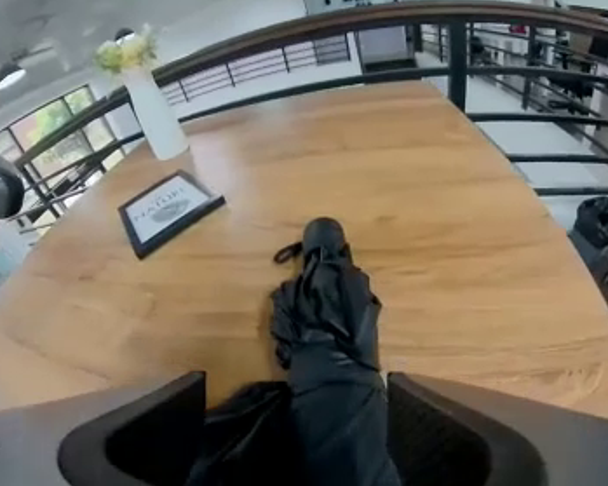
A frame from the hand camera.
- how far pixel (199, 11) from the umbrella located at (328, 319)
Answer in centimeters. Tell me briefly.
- Around 713.4 centimeters.
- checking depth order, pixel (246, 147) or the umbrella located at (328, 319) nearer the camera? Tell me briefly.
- The umbrella located at (328, 319) is in front.
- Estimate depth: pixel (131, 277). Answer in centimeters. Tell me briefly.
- Depth: 31.6 centimeters.
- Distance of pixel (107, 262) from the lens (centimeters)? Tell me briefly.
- Estimated at 35.6 centimeters.
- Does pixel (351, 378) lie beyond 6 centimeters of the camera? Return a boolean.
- true
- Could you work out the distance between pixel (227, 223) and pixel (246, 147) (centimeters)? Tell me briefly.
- Roughly 26.2 centimeters.
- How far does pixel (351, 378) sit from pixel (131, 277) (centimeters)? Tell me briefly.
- Straight line: 31.6 centimeters.
